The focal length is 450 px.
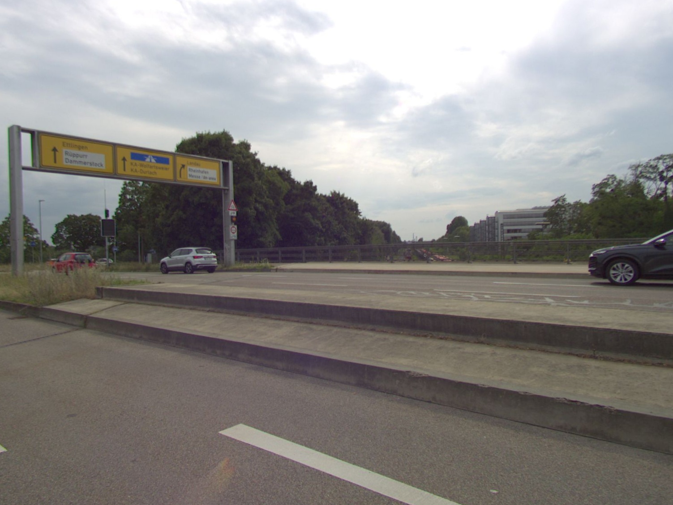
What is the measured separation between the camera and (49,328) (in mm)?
10145

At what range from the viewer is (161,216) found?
1550 inches

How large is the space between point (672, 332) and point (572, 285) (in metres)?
9.92

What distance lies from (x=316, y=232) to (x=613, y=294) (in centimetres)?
4653

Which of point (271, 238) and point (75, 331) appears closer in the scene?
point (75, 331)

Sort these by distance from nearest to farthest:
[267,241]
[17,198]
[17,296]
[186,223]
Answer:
[17,296]
[17,198]
[186,223]
[267,241]

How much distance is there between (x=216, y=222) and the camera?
3806cm

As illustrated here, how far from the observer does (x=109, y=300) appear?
11.5 meters

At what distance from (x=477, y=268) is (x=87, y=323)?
1662 cm

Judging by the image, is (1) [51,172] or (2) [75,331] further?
(1) [51,172]

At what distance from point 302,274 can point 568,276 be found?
12496mm

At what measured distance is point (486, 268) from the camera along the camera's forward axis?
20.8m

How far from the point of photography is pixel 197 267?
25.1m

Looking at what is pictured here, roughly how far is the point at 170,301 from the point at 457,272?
13.1 m

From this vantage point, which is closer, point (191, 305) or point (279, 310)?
point (279, 310)

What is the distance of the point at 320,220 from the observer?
63366 mm

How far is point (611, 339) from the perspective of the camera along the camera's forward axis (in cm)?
493

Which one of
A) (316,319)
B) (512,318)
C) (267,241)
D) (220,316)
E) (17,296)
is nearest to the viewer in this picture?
(512,318)

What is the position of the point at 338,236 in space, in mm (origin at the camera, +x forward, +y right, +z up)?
(74000, 255, 2494)

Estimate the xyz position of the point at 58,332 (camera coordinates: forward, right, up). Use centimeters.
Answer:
(956, -623, -175)

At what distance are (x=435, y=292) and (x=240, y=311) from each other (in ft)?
18.6

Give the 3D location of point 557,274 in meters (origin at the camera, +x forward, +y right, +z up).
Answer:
(16.80, 7.92, -0.78)

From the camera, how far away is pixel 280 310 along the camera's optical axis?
304 inches
